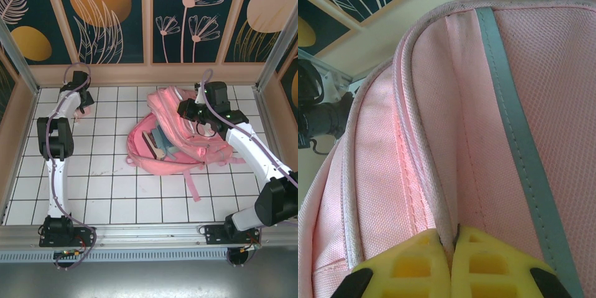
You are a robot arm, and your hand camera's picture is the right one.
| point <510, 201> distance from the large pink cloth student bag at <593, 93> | 7 centimeters |
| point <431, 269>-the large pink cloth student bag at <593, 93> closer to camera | point <431, 269> |
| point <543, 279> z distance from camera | 6 centimeters |
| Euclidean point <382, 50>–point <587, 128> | 62 centimeters |
